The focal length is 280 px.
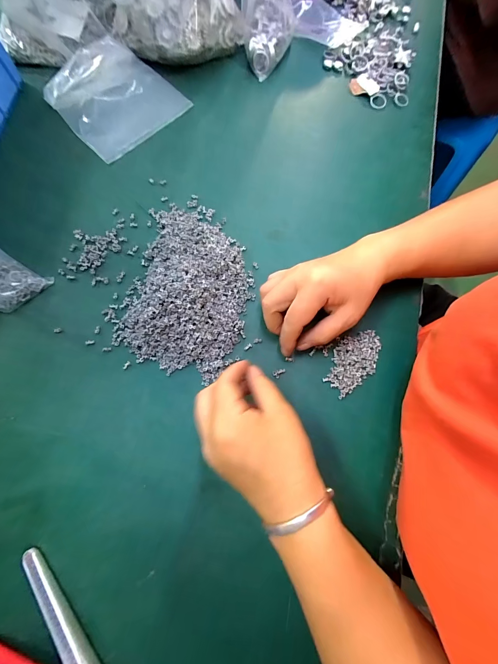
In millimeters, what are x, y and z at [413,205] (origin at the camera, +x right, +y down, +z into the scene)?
(205, -158, 344)

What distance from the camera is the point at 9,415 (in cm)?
26.6

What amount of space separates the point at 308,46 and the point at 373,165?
8.51 inches

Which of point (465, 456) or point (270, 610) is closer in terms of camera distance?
point (465, 456)

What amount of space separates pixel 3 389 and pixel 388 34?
27.04 inches

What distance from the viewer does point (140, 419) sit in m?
0.269

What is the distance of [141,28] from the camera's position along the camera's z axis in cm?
37.5

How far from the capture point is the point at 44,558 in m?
0.235

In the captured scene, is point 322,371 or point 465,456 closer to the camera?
point 465,456

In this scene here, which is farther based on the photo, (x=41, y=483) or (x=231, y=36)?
(x=231, y=36)

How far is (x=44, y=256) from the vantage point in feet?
1.067

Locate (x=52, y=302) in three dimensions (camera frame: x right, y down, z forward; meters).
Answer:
(-0.217, -0.033, 0.306)

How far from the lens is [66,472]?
250 millimetres

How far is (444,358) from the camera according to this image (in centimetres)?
21.8

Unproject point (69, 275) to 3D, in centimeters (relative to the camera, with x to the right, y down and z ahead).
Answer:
(-20.4, -6.4, 31.4)

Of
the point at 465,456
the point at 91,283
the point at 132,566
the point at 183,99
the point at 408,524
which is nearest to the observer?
the point at 465,456

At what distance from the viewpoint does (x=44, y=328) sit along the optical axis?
29.7cm

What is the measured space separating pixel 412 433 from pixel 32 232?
18.06 inches

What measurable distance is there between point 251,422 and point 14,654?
0.833 feet

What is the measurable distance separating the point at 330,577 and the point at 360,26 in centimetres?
67.5

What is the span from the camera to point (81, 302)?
305 mm

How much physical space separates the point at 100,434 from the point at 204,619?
0.180m

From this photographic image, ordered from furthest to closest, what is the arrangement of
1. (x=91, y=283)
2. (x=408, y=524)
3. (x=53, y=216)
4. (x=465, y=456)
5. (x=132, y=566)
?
(x=53, y=216) > (x=91, y=283) > (x=132, y=566) > (x=408, y=524) > (x=465, y=456)
